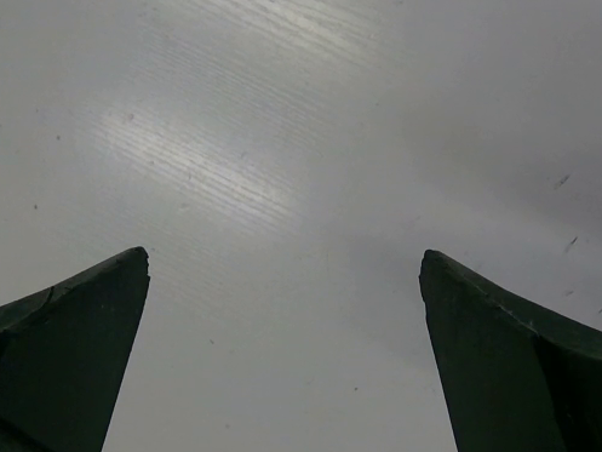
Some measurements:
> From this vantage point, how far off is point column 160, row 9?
~29.5 cm.
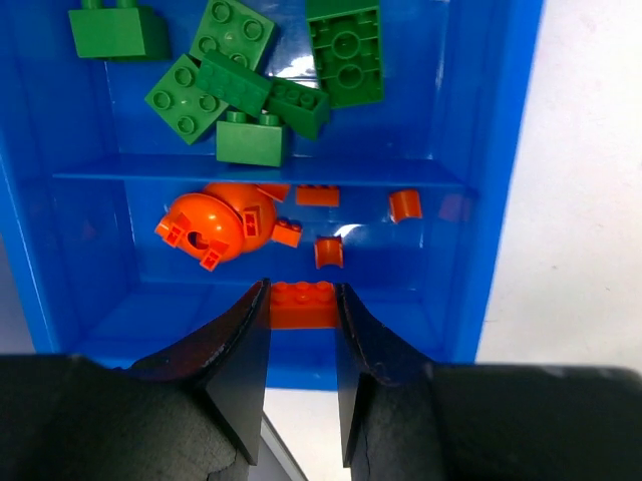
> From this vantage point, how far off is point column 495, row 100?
~13.3 cm.
